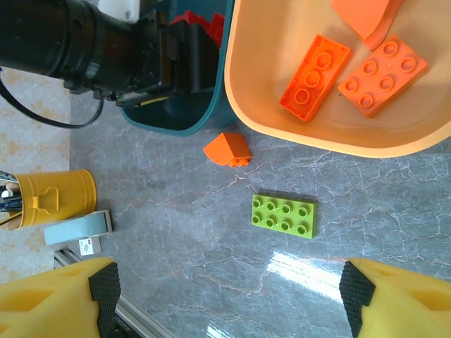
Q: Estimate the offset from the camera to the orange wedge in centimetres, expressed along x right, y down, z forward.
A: (0.0, -1.6, 26.6)
